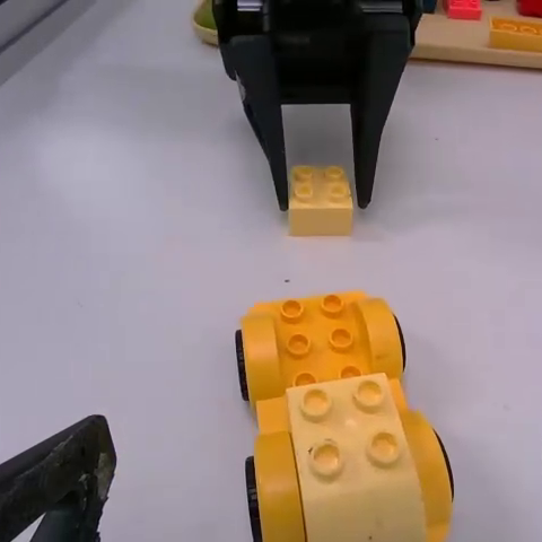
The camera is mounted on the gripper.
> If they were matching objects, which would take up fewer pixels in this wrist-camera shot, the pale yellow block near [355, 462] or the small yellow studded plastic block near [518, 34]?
the small yellow studded plastic block
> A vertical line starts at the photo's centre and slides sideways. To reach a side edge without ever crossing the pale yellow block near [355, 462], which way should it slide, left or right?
left
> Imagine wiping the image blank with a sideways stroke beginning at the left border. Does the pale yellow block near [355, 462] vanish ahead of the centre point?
no
